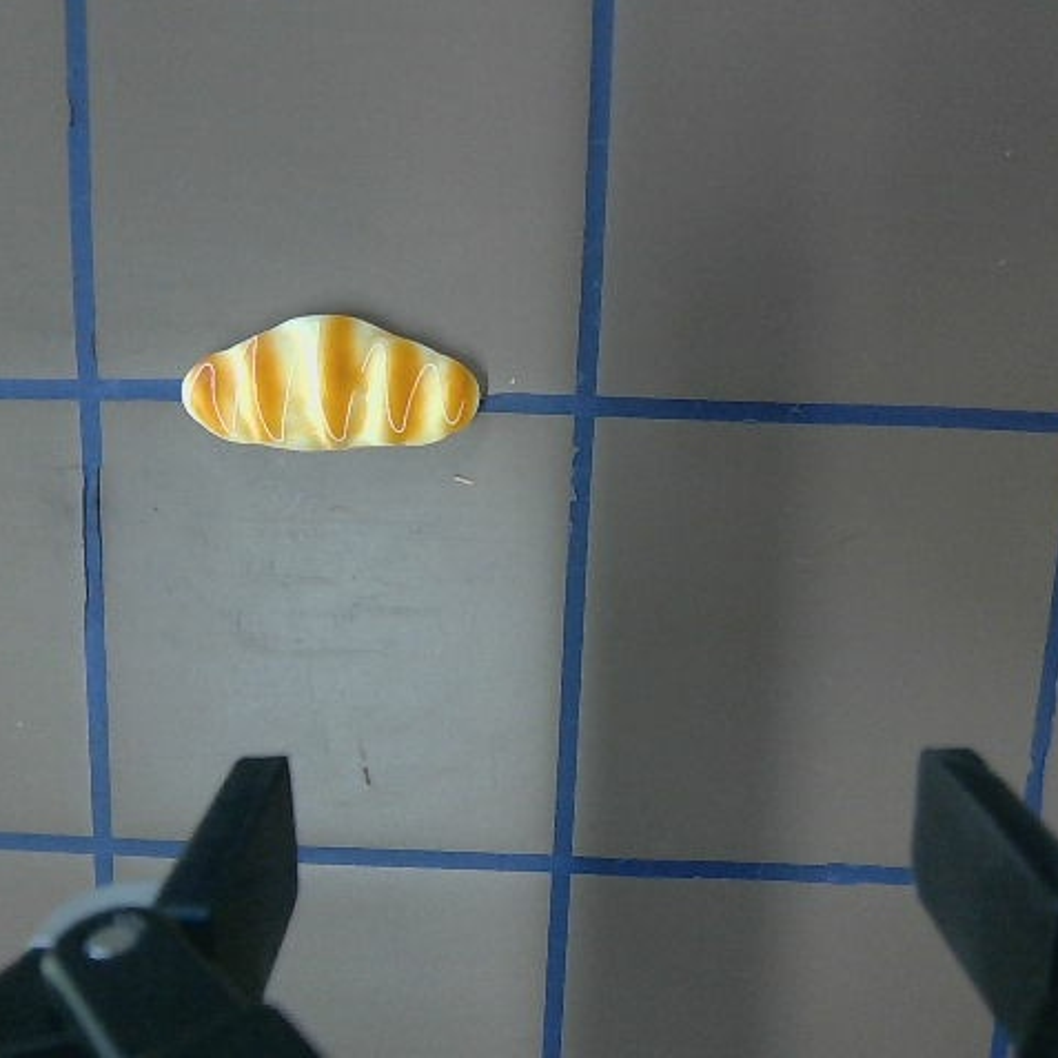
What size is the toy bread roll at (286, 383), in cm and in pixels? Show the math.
True span ≈ 13.9 cm
Endpoints: (182, 383), (477, 383)
Span in the image = 477 - 182 = 295 px
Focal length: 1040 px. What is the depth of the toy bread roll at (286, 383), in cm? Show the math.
Distance from the camera = focal length × true span / span in the image = 1040 × 13.9 / 295 = 49.0 cm
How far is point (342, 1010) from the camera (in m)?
0.571
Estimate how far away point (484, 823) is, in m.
0.550
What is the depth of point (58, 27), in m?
0.480
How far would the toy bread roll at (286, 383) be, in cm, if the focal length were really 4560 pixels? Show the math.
Distance from the camera = focal length × true span / span in the image = 4560 × 13.9 / 295 = 214.9 cm
